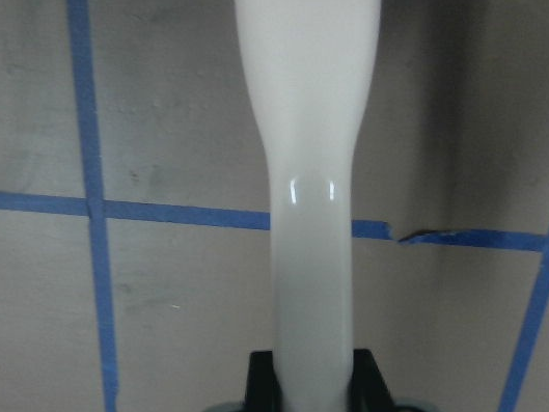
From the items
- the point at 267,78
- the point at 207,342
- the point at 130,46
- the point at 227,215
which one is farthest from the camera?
the point at 207,342

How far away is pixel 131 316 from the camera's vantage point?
27.6 centimetres

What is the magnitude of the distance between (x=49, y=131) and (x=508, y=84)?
21.9 cm

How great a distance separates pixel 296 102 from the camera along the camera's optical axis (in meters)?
0.13

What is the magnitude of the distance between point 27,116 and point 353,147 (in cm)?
17.6

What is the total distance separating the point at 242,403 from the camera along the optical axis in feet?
0.41

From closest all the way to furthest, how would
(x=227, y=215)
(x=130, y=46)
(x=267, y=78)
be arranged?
(x=267, y=78), (x=130, y=46), (x=227, y=215)

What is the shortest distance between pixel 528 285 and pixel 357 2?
0.19 meters

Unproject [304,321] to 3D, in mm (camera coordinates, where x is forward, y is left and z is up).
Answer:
(137, -9, -33)

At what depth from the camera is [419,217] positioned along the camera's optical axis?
0.801ft

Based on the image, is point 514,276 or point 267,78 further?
point 514,276

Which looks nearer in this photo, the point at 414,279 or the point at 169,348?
the point at 414,279

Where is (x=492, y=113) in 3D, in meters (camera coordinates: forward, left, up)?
(0.223, -0.101, 0.043)

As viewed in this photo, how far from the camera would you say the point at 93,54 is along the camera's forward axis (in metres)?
0.23

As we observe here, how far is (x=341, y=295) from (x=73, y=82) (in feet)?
0.56

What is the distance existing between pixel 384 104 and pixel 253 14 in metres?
0.11

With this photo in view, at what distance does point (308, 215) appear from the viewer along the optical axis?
0.14 m

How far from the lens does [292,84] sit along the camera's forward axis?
0.13m

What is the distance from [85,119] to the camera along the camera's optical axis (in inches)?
9.31

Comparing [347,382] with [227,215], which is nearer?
[347,382]

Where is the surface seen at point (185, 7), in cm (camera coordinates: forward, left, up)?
(21.5, 4.0, 8.9)

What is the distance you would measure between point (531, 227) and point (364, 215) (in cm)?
8.4

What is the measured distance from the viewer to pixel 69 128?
9.39 inches
